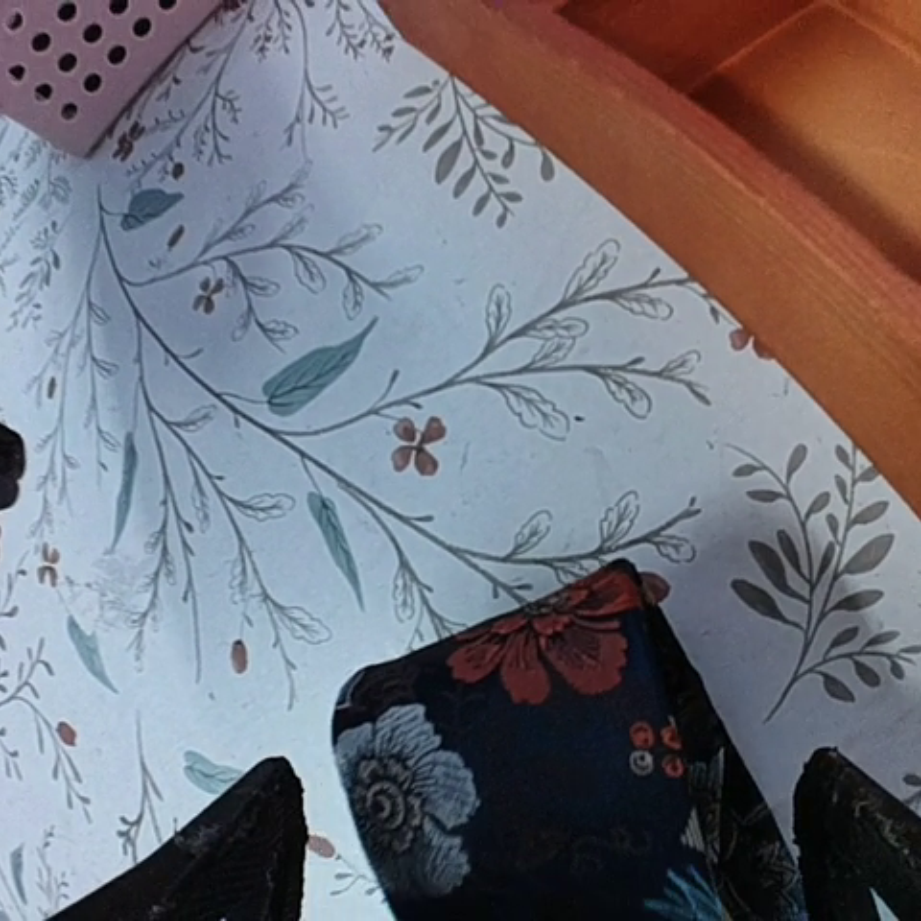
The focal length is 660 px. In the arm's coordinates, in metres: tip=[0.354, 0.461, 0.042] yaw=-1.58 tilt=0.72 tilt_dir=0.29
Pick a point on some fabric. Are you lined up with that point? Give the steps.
Fabric: at (540, 766)
Going straight down, the gripper lands at: (548, 791)
Offset right in the picture ≈ 0.005 m
Offset up in the picture ≈ 0.009 m
Picture right, in the arm's axes = (cos(yaw), sin(yaw)) = (cos(-1.58), sin(-1.58)) = (-0.009, -1.000)
Picture up, in the arm's axes = (-sin(yaw), cos(yaw)) = (1.000, -0.009)
Move = offset right × picture right + offset up × picture up = 0.005 × (-0.009, -1.000) + 0.009 × (1.000, -0.009) = (0.009, -0.005) m
New position = tip + move = (0.354, 0.461) + (0.009, -0.005) = (0.363, 0.456) m
Length of the move = √(0.009² + (-0.005)²) = 0.010 m
Lined up (within 0.02 m)? 0.010 < 0.02, so yes
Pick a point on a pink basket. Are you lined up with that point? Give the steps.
Pink basket: at (58, 66)
Going straight down, the gripper lands at: (548, 791)
Offset right in the picture ≈ -0.183 m
Offset up in the picture ≈ 0.219 m
Picture right, in the arm's axes = (cos(yaw), sin(yaw)) = (cos(-1.58), sin(-1.58)) = (-0.009, -1.000)
Picture up, in the arm's axes = (-sin(yaw), cos(yaw)) = (1.000, -0.009)
Move = offset right × picture right + offset up × picture up = -0.183 × (-0.009, -1.000) + 0.219 × (1.000, -0.009) = (0.221, 0.181) m
New position = tip + move = (0.354, 0.461) + (0.221, 0.181) = (0.575, 0.642) m
Length of the move = √(0.221² + 0.181²) = 0.286 m
Lined up (within 0.02 m)? 0.286 ≥ 0.02, so no
